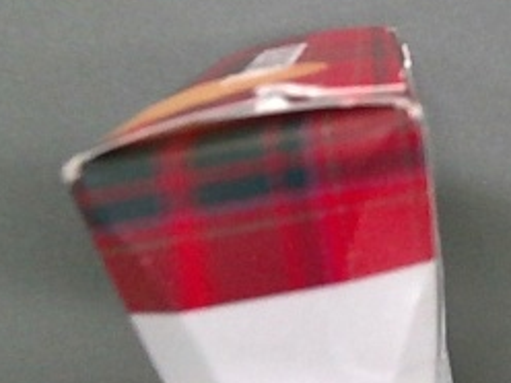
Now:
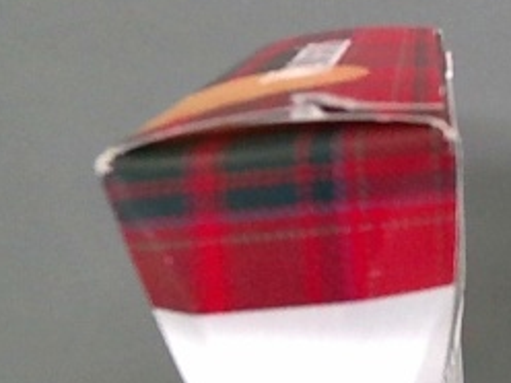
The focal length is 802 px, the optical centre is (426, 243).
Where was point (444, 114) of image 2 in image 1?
moved
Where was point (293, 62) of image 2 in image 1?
moved
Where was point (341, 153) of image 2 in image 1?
moved
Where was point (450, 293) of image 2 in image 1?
moved
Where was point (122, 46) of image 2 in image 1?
out of view
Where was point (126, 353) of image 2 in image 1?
out of view
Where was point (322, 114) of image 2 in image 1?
moved
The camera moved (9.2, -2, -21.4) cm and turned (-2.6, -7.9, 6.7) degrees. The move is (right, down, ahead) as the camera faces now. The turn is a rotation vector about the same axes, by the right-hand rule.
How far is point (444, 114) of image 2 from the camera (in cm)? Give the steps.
In image 1: it moved, so can't triangulate
Estimated depth: about 9.1 cm
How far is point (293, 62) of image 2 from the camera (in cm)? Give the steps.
In image 1: it moved, so can't triangulate
Estimated depth: about 11.5 cm
